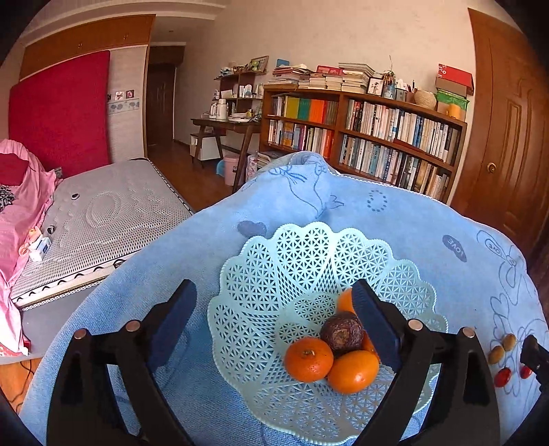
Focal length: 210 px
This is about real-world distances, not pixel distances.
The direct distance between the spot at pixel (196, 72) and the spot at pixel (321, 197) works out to 4.3 metres.
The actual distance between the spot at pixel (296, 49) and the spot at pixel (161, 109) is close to 4.2 metres.
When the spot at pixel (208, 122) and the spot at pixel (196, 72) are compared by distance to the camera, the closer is the spot at pixel (208, 122).
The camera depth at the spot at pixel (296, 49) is 1.5 metres.
